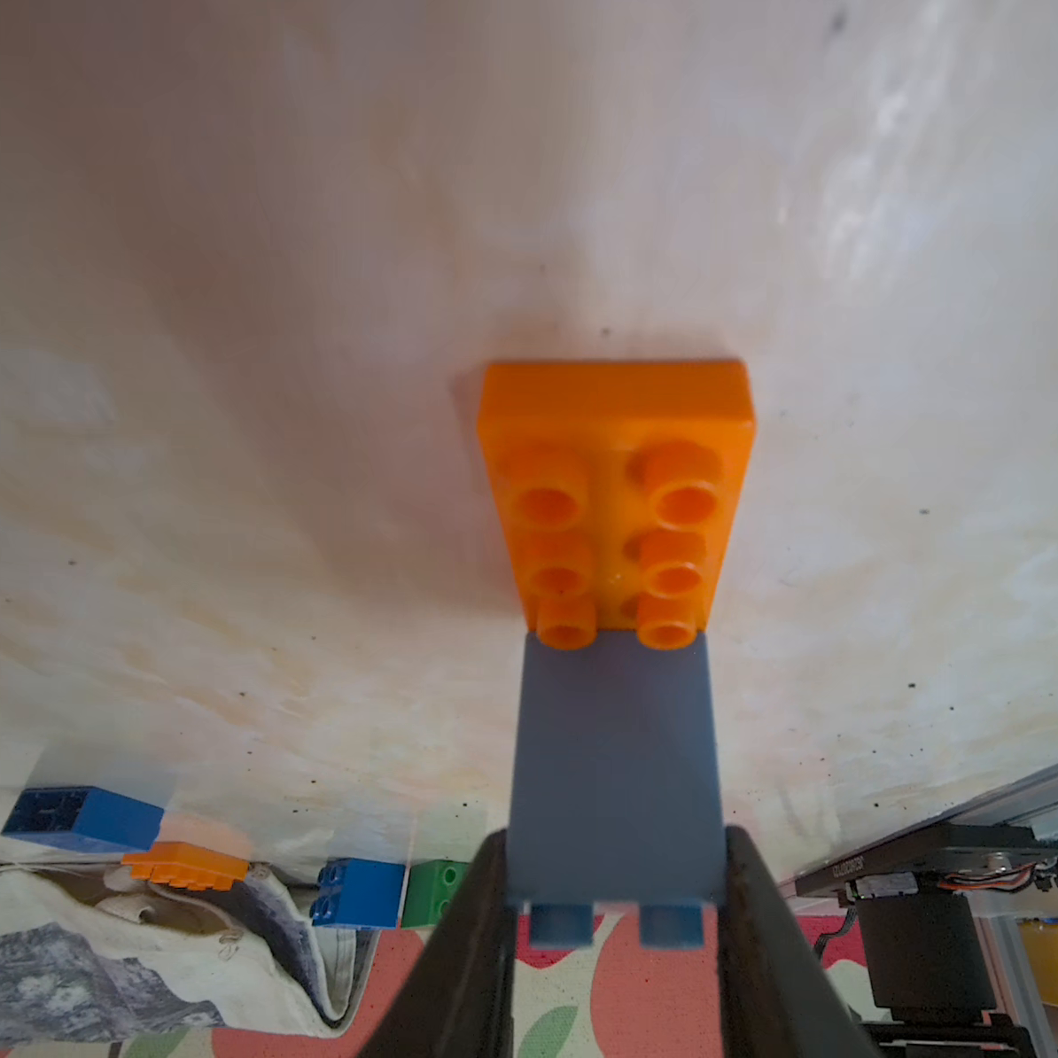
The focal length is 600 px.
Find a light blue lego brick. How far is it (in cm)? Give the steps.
Position in the image: (616, 830)
Opposite edges: (514, 768), (717, 768)
Span in the image = 717 − 514 = 203 px
Real span ≈ 3.0 cm
Distance = focal length × real span / span in the image = 600 × 3.0 / 203 = 8.9 cm
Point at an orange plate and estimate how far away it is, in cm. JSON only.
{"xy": [616, 447], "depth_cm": 6.9}
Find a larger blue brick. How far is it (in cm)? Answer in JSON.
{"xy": [84, 820], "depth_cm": 23.1}
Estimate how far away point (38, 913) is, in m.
0.41
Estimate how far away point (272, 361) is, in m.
0.07
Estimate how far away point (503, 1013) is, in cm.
8.4
